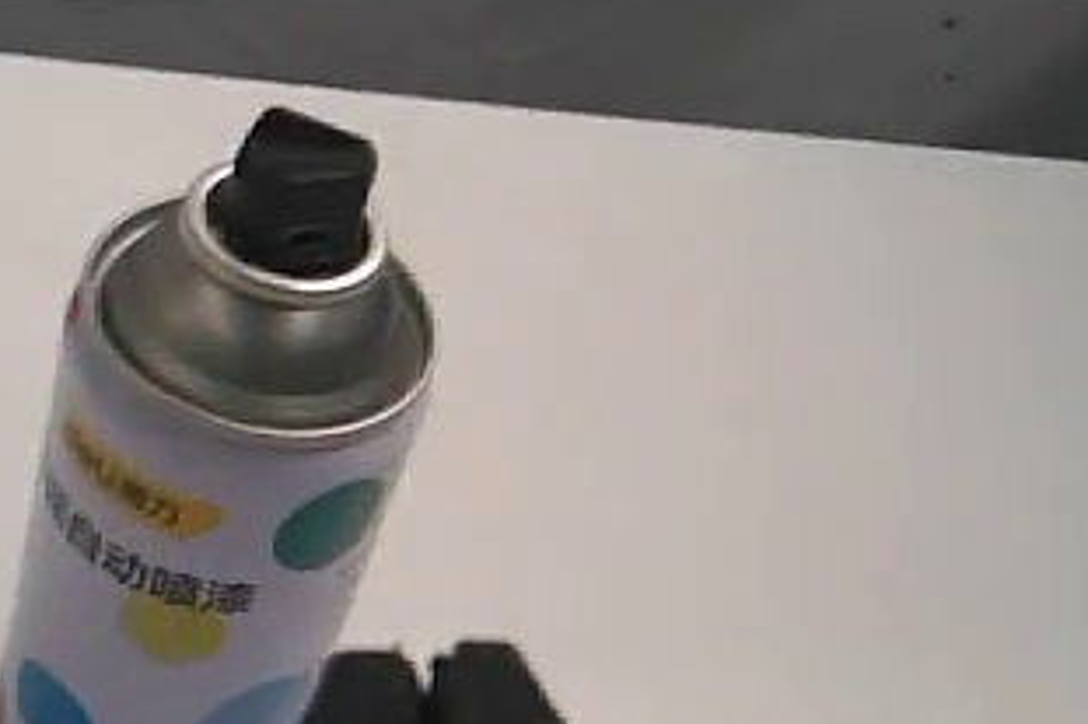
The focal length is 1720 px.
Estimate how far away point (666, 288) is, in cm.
52.0
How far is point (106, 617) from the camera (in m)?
0.279
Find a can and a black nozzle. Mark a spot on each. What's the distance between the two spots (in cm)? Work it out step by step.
Can: pixel (250, 334), depth ≈ 25.1 cm
Black nozzle: pixel (288, 204), depth ≈ 24.7 cm
Difference across the image ≈ 1.9 cm
Depth difference = 25.1 - 24.7 = 0.4 cm
Straight-line distance = sqrt(difference across the image^2 + depth difference^2) = sqrt(1.9^2 + 0.4^2) = 1.9 cm
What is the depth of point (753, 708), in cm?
40.7
